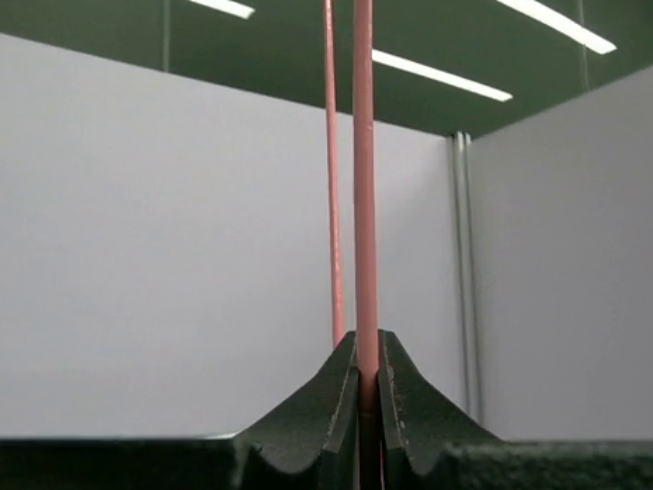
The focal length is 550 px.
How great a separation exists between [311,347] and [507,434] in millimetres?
367

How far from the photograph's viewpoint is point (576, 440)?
0.748 metres

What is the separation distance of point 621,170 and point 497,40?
1014mm

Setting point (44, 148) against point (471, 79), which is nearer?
point (44, 148)

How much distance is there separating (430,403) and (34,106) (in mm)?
655

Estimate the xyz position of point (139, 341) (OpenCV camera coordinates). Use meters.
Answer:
(-0.216, 0.114, 0.656)

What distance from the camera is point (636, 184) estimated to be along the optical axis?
679mm

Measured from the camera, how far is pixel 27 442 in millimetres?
36

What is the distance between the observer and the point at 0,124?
0.612 m

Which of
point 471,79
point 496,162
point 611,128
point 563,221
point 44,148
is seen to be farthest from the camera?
point 471,79

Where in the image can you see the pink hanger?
[364,145]

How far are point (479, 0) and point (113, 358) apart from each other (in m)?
1.398

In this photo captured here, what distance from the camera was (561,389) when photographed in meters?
0.772

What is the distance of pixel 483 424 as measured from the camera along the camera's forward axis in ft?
2.942

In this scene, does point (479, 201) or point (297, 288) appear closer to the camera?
point (297, 288)

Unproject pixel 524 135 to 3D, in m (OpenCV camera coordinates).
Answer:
(0.304, -0.168, 0.830)

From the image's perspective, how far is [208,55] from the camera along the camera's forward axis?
3.747 ft

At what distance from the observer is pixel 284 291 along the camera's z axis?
0.750 metres
